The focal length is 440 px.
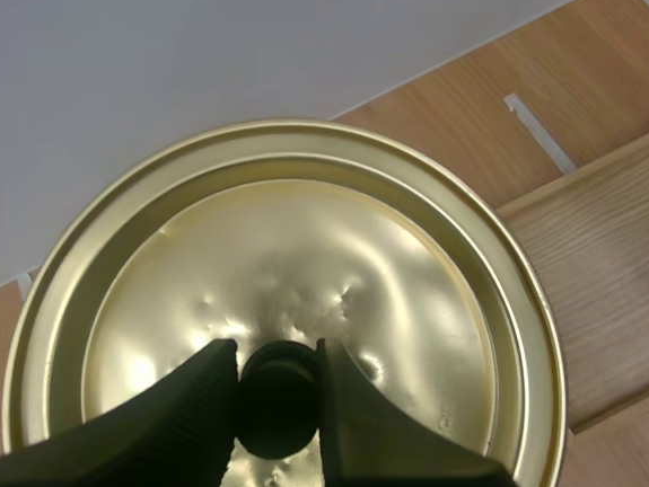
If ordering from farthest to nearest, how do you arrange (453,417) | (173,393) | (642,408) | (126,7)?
1. (642,408)
2. (126,7)
3. (453,417)
4. (173,393)

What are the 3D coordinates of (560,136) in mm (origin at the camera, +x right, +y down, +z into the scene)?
(198, -90, 366)

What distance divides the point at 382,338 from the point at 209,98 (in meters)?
0.231

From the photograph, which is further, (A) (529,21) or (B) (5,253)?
(A) (529,21)

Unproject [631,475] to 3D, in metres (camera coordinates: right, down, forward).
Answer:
(0.199, 0.150, 0.281)

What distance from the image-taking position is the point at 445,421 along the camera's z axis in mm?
145

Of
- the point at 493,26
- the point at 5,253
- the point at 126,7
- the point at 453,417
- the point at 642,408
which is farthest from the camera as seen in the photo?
the point at 493,26

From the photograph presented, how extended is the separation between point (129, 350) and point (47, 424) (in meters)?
0.031

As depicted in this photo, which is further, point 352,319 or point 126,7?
point 126,7

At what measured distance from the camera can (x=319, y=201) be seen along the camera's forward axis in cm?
15.6

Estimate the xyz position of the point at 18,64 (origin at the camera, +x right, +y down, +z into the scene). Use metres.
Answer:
(-0.158, -0.093, 0.225)

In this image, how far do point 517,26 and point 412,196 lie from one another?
0.351m

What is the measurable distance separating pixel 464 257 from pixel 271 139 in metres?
0.077

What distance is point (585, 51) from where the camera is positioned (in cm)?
38.9

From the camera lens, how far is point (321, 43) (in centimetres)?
31.2

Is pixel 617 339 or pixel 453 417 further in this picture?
pixel 617 339

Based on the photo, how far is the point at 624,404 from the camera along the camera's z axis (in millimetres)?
288

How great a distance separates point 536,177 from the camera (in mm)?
357

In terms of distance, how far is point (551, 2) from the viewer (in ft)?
1.303

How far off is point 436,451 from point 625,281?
323 mm

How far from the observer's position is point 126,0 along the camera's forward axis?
0.223 meters

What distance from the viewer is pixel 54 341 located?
5.51 inches
